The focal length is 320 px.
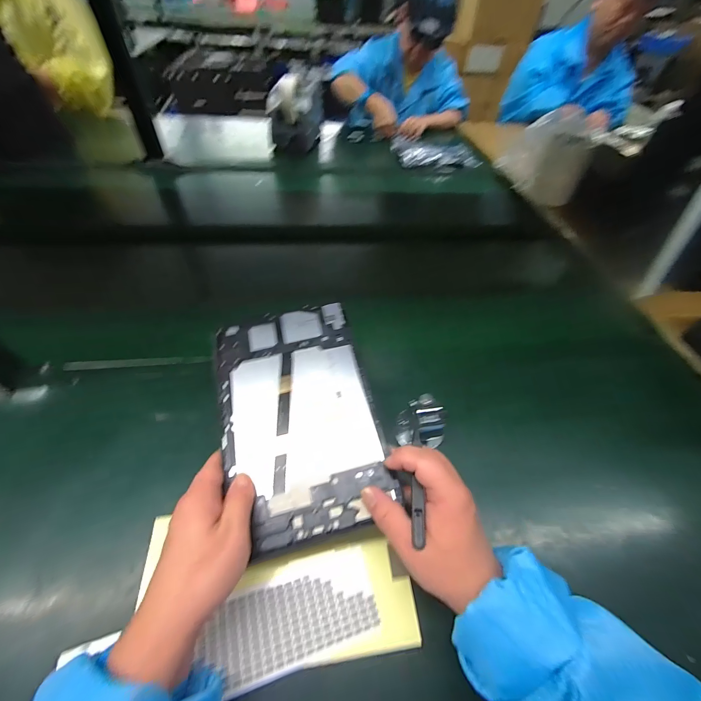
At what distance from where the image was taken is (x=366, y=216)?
42.80 inches

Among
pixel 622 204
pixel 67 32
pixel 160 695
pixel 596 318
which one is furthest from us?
pixel 67 32

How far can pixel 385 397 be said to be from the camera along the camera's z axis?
1026 mm

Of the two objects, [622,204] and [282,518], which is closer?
[282,518]

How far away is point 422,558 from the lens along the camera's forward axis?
9.66 inches

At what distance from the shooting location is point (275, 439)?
1.022ft

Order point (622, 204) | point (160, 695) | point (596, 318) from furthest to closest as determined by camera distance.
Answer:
point (596, 318)
point (622, 204)
point (160, 695)

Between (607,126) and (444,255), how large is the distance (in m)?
0.721

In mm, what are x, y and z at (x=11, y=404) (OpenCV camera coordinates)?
(-395, 63, 378)

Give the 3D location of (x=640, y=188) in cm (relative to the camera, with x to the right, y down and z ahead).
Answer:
(48.4, -27.0, 53.9)

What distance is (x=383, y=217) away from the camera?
107.7 centimetres

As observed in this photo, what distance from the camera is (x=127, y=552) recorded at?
30.5 centimetres

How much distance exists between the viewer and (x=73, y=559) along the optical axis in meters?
0.295

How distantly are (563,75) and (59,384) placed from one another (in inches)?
61.65

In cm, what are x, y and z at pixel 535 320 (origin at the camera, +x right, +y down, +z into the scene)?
(45.5, -7.4, 79.8)

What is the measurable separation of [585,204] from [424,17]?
26.00 inches

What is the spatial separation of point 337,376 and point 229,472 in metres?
0.138

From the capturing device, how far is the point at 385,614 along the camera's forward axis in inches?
11.01

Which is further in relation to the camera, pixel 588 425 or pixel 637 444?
pixel 588 425

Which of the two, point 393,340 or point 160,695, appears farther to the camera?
point 393,340

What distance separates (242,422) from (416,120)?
1100 millimetres

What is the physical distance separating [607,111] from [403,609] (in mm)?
1478

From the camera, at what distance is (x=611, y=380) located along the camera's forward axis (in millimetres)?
649
